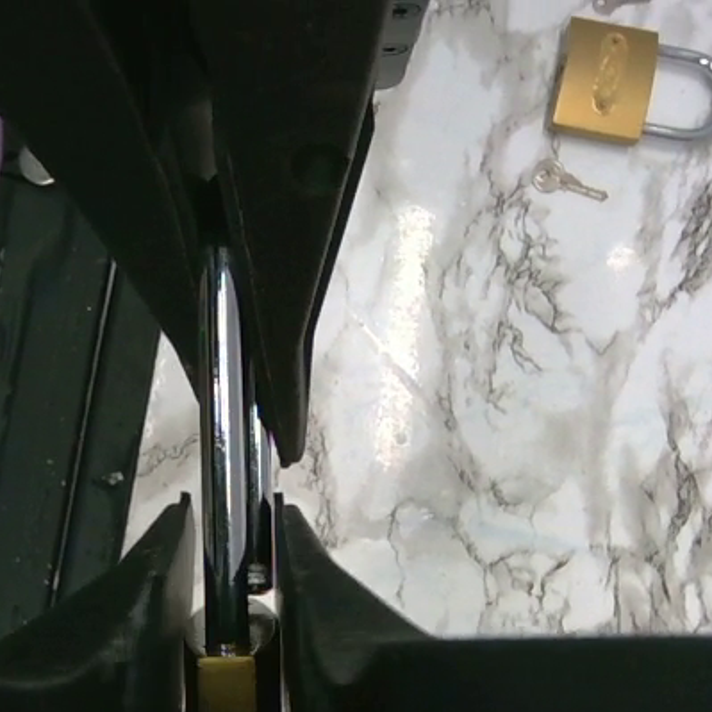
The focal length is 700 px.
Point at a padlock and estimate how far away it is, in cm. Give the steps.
Pixel: (607, 61)
Edge pixels: (635, 141), (656, 34)
Apparent size = √((656 − 635)² + (141 − 34)²) = 109 px
Actual size ≈ 6.4 cm
Distance = focal length × actual size / apparent size = 700 × 6.4 / 109 = 41.1 cm
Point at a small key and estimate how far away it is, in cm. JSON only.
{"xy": [552, 177], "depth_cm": 40.5}
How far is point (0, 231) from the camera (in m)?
0.411
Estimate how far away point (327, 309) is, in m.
0.403
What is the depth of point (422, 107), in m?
0.412
